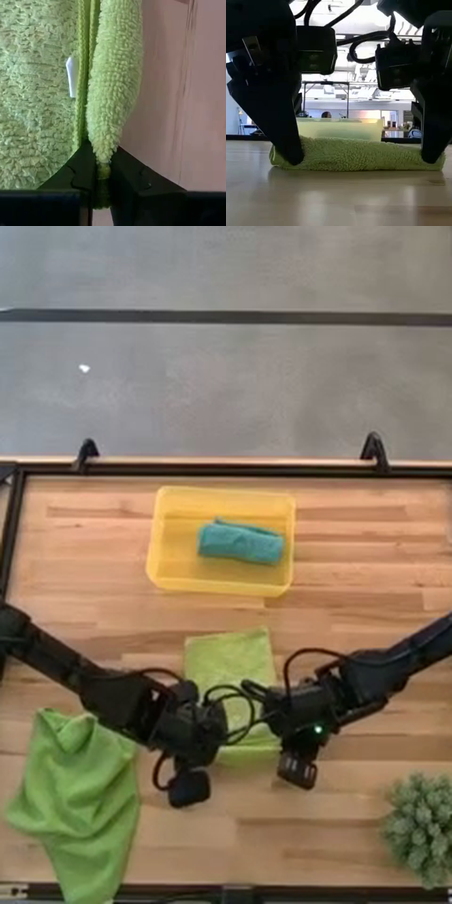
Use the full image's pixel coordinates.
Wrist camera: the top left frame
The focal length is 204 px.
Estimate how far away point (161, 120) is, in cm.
11.7
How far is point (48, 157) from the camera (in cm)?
10.2
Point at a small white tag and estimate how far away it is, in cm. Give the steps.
Pixel: (70, 68)
Endpoints: (72, 56), (72, 97)
Size in the image = 97 - 56 = 41 px
Real size ≈ 2.1 cm
Depth = focal length * real size / size in the image = 204 * 2.1 / 41 = 10.4 cm
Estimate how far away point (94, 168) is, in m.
0.074
